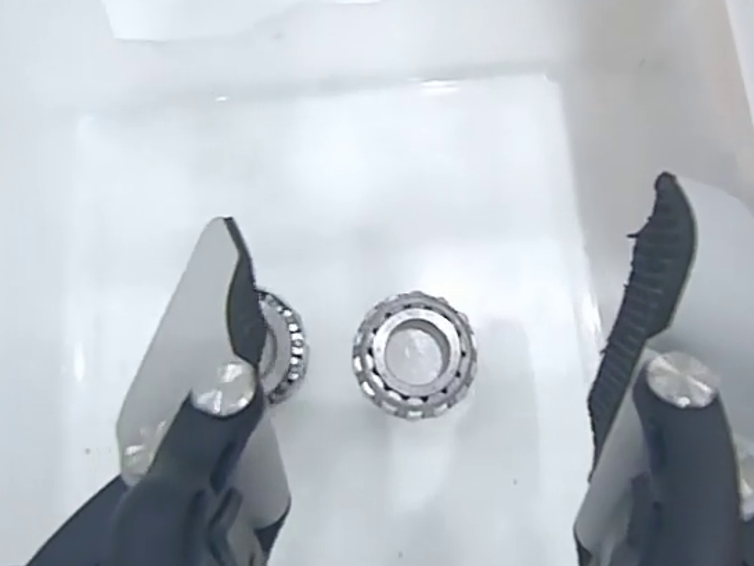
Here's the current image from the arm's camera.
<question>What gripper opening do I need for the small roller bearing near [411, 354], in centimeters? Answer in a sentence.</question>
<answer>The width of the small roller bearing near [411, 354] is 3.5 centimeters.</answer>
